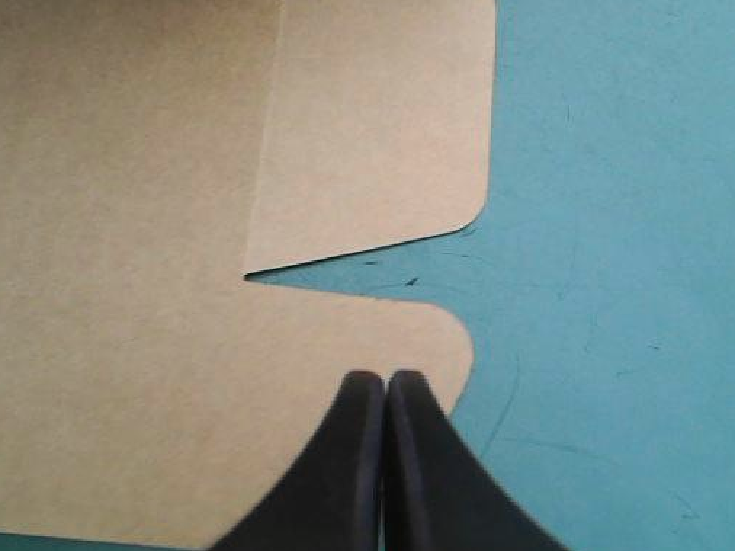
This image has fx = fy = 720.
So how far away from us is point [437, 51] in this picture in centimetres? 32.1
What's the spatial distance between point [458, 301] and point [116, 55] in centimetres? 18.3
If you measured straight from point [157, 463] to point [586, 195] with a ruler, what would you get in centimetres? 20.5
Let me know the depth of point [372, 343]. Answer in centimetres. 29.0
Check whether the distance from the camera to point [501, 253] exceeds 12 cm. yes
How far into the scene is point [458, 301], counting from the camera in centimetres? 29.6
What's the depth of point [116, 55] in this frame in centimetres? 31.3
